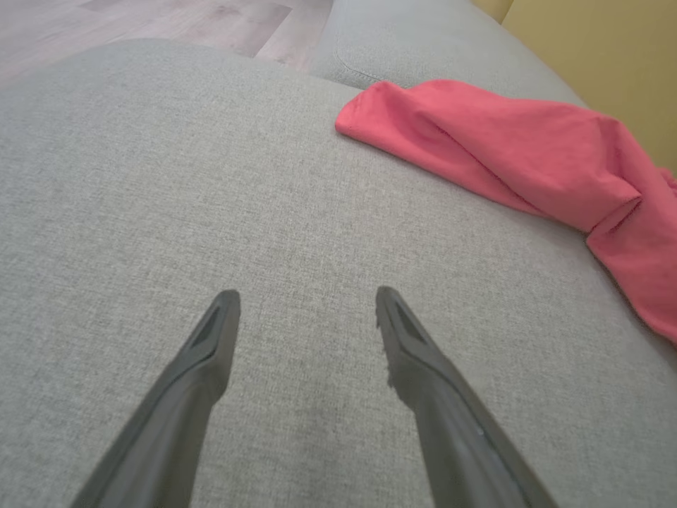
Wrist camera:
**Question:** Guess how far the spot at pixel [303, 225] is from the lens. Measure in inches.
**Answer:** 7.4 in

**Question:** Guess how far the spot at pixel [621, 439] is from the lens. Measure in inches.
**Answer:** 6.2 in

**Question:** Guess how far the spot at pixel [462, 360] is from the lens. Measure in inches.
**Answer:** 6.3 in

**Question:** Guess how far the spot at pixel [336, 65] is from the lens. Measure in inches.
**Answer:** 21.8 in

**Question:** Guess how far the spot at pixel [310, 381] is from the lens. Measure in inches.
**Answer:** 5.3 in

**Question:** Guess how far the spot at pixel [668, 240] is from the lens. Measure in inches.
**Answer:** 7.9 in

